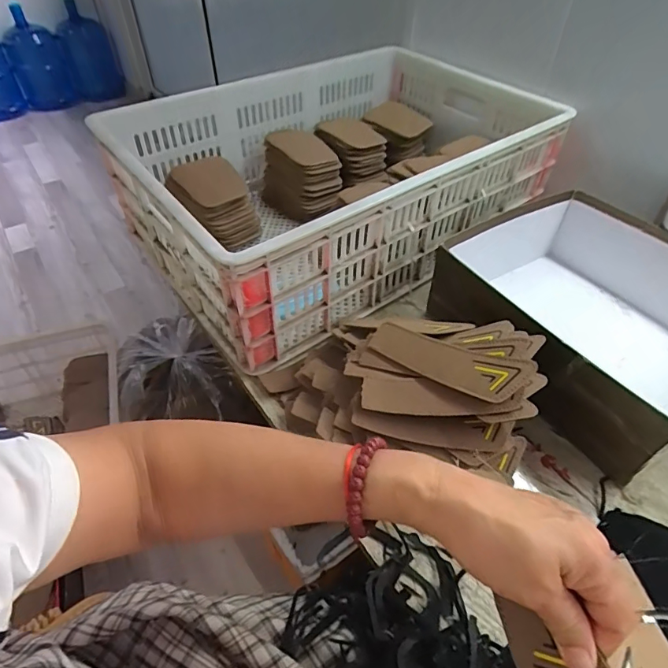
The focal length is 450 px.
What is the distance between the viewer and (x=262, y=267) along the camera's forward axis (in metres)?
0.460

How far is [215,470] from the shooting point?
28.2cm

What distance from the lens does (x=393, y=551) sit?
1.382 ft

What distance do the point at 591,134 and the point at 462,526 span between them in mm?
743

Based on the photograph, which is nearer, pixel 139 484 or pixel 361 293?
pixel 139 484

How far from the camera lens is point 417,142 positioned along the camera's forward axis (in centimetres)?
92.6

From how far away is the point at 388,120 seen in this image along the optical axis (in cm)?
100.9

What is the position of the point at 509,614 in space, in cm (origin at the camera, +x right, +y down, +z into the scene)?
(9.7, 15.6, 25.3)

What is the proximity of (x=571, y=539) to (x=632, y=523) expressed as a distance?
28.8cm

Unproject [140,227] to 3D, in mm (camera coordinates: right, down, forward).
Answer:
(-303, -167, 713)

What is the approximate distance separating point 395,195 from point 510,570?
413mm

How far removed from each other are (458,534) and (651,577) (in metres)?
0.290

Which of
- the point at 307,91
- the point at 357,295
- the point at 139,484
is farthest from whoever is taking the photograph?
the point at 307,91

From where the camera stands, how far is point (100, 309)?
1.541m

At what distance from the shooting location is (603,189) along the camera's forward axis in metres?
0.782

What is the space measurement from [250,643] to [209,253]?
346 millimetres

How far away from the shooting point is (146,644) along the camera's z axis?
1.191ft

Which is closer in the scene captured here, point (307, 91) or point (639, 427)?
point (639, 427)

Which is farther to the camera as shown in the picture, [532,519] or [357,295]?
[357,295]

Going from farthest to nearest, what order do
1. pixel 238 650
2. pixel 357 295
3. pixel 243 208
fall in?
pixel 243 208, pixel 357 295, pixel 238 650

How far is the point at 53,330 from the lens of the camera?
1173 millimetres

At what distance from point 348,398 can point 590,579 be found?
26.7 cm

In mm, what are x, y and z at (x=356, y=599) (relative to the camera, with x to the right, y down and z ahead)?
(21, 244, 417)
